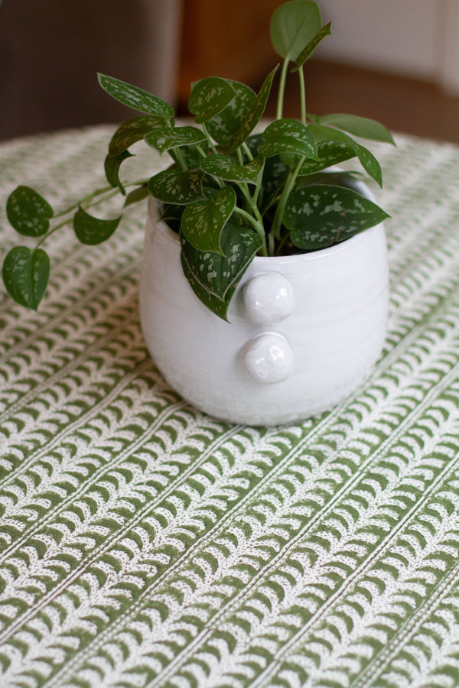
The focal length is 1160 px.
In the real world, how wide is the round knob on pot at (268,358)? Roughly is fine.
3 centimetres
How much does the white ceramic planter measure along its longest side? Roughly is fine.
14 centimetres
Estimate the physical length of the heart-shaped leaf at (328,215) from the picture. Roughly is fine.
6 centimetres
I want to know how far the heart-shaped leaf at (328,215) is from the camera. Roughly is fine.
69 centimetres
